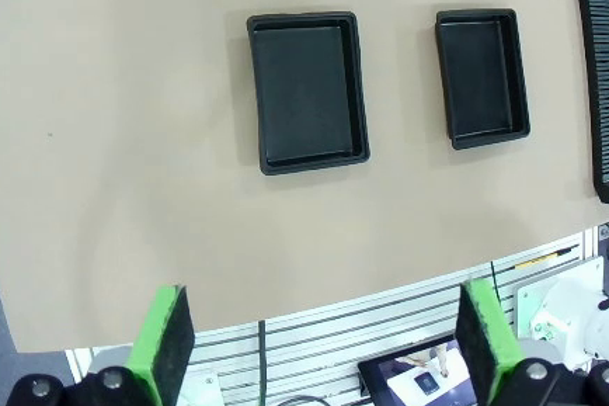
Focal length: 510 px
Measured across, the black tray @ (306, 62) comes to 13.0 centimetres.
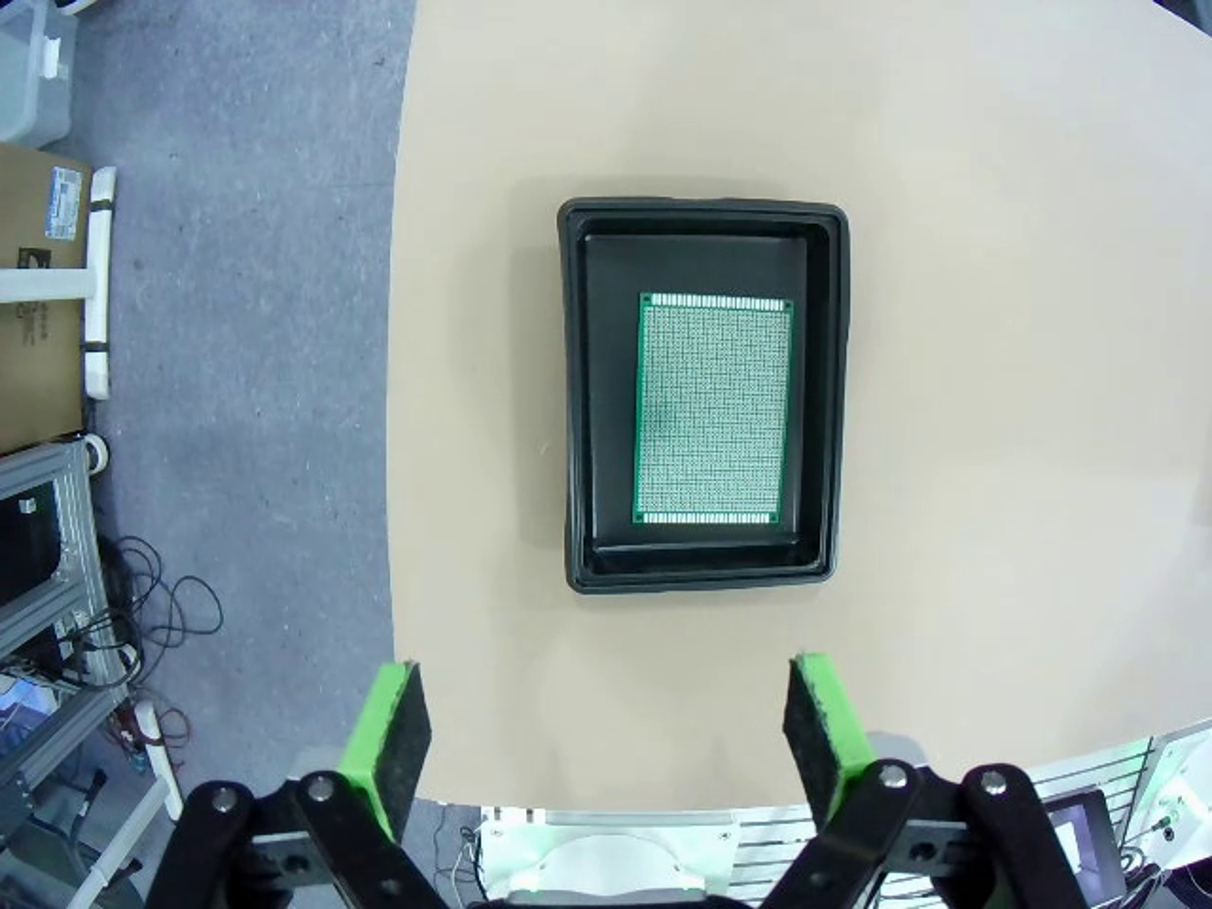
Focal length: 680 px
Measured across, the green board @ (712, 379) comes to 8.0 centimetres.
